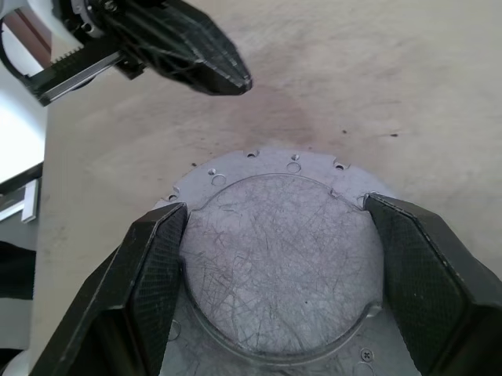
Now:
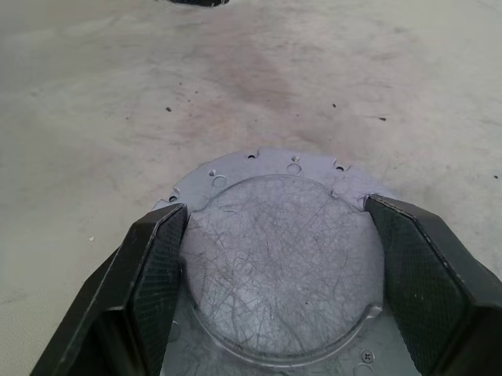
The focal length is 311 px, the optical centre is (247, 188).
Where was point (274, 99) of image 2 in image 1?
[286, 135]
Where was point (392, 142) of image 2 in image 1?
[406, 157]
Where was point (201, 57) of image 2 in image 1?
[217, 110]
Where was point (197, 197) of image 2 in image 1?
moved
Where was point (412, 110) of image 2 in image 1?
[423, 120]
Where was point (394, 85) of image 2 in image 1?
[402, 100]
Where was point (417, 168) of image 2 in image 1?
[435, 178]
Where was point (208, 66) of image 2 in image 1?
[224, 117]
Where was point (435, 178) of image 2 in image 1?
[456, 187]
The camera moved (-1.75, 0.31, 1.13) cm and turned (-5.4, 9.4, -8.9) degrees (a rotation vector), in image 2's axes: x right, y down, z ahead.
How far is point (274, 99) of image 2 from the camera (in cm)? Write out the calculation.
Match in image 1: (286, 135)
Lens distortion: small
Corrected for the turn = (286, 135) rotated by (5.4, -9.4, 8.9) degrees = (245, 108)
Parallax in x = 245 − 274 = -29 px
Pixels from centre = 245 − 247 = -2 px
Depth = (focal length × move right − pixels from centre × move ahead) ÷ parallax = (311 × (-1.75) − (-2) × 1.13) ÷ (-29) = (-544.25 − (-2.26)) ÷ (-29) = -541.99 ÷ (-29) = 18.7 cm
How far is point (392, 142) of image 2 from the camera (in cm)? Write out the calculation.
Match in image 1: (406, 157)
Lens distortion: small
Corrected for the turn = (406, 157) rotated by (5.4, -9.4, 8.9) degrees = (352, 150)
Parallax in x = 352 − 392 = -40 px
Pixels from centre = 352 − 247 = 105 px
Depth = (focal length × move right − pixels from centre × move ahead) ÷ parallax = (311 × (-1.75) − 105 × 1.13) ÷ (-40) = (-544.25 − 118.65) ÷ (-40) = -662.9 ÷ (-40) = 16.6 cm
